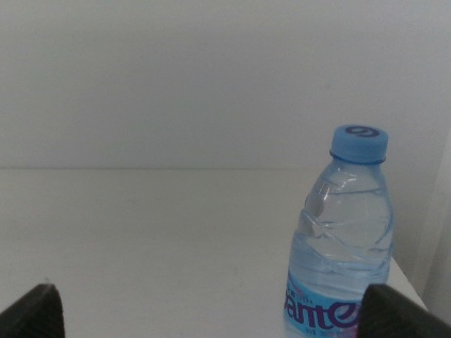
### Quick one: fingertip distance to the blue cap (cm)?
19.0 centimeters

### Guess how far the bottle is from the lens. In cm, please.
29.9 centimeters

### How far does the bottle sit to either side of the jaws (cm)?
Right 8.8 centimeters

